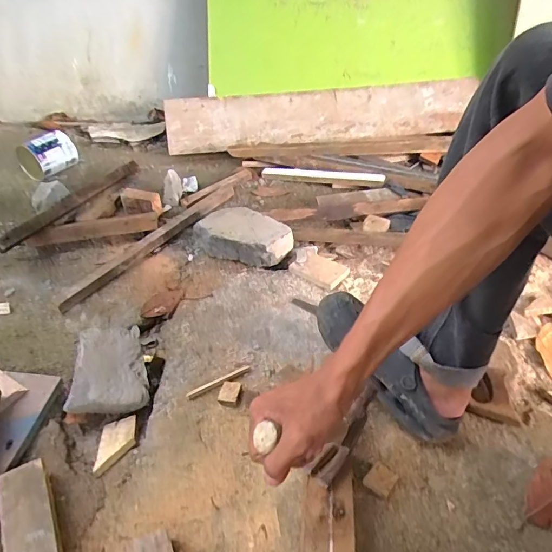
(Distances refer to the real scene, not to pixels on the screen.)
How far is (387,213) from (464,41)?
0.794 m

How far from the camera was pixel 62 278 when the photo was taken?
0.932m

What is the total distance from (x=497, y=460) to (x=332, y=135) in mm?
1079

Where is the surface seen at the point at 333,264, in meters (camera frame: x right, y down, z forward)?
(0.128, -0.026, 0.941)

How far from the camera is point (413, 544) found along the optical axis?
54.2 centimetres

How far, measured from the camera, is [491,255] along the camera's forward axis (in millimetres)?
345

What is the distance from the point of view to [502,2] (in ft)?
4.674

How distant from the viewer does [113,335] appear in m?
0.712

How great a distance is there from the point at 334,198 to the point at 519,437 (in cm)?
69.1

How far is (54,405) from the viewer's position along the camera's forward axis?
699 millimetres

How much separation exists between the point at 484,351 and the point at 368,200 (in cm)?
62.5

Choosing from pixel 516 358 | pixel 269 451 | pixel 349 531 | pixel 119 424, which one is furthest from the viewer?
pixel 516 358

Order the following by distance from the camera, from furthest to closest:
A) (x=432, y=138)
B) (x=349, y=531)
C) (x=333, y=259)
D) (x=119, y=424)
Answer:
(x=432, y=138)
(x=333, y=259)
(x=119, y=424)
(x=349, y=531)

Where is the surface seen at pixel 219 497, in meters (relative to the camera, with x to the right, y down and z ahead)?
(-0.078, 0.303, 0.582)

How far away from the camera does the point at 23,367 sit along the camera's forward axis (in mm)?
754

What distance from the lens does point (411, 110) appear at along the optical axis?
4.644ft

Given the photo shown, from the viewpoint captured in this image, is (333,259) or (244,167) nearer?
(333,259)

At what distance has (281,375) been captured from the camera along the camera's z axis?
0.686 metres

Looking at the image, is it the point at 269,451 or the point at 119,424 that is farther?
the point at 119,424

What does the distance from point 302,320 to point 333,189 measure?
0.529 metres

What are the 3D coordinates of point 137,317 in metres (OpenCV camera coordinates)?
(-0.279, 0.083, 0.855)

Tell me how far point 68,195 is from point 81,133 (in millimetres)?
538

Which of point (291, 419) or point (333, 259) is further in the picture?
point (333, 259)
